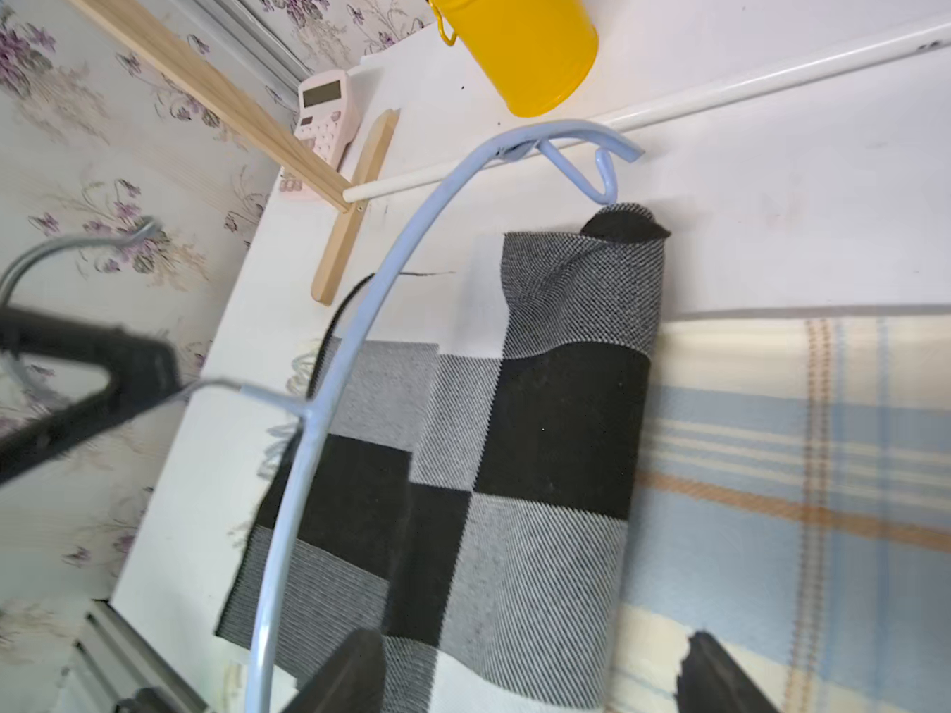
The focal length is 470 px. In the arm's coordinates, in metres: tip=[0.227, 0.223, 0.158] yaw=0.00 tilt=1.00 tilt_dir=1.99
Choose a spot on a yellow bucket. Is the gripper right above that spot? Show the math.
Yellow bucket: at (518, 17)
Spot straight below the gripper: (699, 632)
Error right in the picture ~ -0.059 m
Error up in the picture ~ 0.367 m
Picture right, in the arm's axes = (cos(yaw), sin(yaw)) = (cos(0.00), sin(0.00)) = (1.000, 0.000)
Picture up, in the arm's axes = (-sin(yaw), cos(yaw)) = (0.000, 1.000)
Move = error right * picture right + error up * picture up = -0.059 * (1.000, 0.000) + 0.367 * (0.000, 1.000) = (-0.059, 0.367) m
Goal = tip + move = (0.227, 0.223) + (-0.059, 0.367) = (0.168, 0.590) m
Distance to move = sqrt((-0.059)**2 + 0.367**2) = 0.372 m
Lined up (within 0.02 m)? 0.372 >= 0.02, so no
